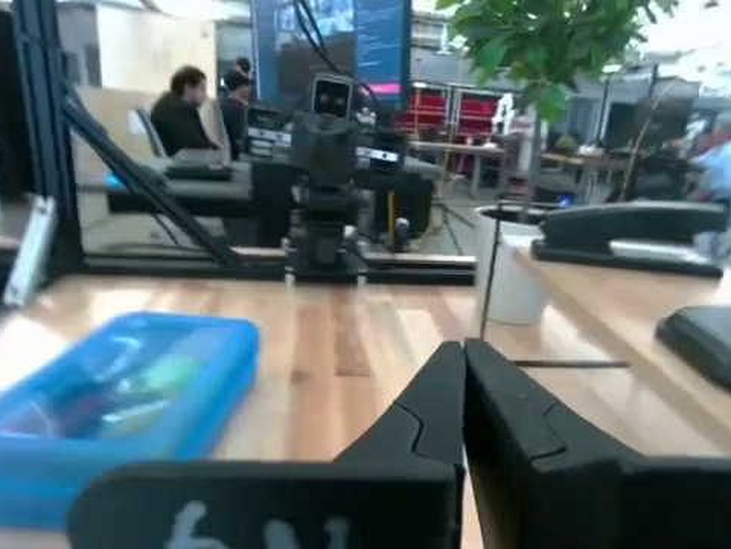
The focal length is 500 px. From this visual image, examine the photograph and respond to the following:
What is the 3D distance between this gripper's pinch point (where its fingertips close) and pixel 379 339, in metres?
0.454

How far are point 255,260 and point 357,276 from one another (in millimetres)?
163

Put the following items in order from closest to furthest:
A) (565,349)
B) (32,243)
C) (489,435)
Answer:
(489,435), (565,349), (32,243)

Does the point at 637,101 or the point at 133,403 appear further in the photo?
the point at 637,101

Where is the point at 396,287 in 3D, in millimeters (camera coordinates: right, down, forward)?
(48, 19, 728)

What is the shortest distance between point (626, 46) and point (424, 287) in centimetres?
40.3

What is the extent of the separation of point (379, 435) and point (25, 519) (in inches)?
12.33

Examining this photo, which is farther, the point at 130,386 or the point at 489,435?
the point at 130,386

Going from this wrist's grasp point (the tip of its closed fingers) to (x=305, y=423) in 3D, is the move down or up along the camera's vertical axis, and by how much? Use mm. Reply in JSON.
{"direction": "down", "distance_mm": 101}

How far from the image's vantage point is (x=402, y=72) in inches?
38.42

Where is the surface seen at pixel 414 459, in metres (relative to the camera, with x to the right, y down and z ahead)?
(0.006, 0.022, 0.057)

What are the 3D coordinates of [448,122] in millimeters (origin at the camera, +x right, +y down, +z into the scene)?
(668, -1203, 3862)

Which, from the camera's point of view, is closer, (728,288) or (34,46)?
(728,288)

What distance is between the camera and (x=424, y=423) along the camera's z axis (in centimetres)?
6.6

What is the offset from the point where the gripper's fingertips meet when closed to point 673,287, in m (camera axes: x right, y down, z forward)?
(0.212, -0.009, 0.241)

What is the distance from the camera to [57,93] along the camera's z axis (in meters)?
0.660

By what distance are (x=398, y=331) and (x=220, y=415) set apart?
0.253 metres

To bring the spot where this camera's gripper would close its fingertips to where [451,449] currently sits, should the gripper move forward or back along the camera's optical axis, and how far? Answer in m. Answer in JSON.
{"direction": "back", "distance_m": 0.048}

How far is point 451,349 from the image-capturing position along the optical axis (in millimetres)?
97

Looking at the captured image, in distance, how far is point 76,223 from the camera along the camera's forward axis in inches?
28.56

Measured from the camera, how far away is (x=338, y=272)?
74.1cm

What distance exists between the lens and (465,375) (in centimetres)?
8.4

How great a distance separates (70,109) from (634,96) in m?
4.180

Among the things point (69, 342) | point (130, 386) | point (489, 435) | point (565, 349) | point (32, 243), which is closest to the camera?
point (489, 435)

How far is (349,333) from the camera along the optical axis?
569mm

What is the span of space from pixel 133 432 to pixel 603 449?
0.351 metres

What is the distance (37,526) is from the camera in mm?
287
